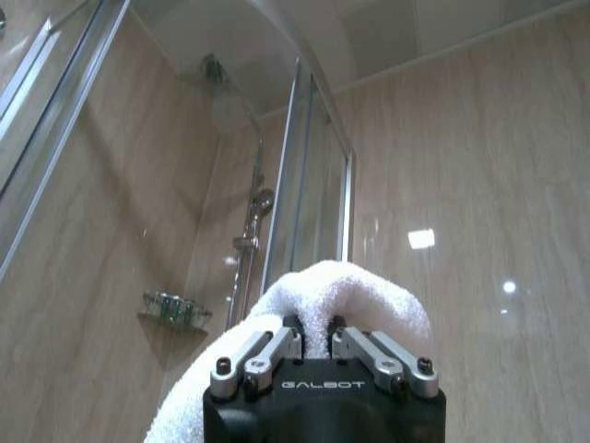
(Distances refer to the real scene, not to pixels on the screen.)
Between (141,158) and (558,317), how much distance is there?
154.9cm

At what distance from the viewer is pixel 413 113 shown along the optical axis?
4.009 feet

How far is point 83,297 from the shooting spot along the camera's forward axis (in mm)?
1092

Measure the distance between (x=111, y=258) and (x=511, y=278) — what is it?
1.414 m

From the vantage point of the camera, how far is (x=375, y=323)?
207 millimetres

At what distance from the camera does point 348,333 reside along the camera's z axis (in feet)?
0.536

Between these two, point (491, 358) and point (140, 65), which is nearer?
point (491, 358)

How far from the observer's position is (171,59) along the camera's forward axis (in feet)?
4.718

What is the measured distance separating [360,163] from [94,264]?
1096mm

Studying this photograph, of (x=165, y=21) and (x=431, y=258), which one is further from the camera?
(x=165, y=21)

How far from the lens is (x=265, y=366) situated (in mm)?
127

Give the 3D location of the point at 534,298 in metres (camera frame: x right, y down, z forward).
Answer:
(0.664, 0.152, 0.835)

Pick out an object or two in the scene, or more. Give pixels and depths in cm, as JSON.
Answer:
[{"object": "towel", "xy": [341, 295], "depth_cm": 20.6}]

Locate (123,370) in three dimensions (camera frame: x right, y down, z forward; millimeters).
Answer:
(-714, 441, 1212)

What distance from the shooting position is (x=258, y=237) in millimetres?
1363

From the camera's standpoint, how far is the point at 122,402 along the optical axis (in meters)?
1.197

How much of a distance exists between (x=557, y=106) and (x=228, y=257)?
4.348 ft

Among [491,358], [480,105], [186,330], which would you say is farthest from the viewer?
[186,330]
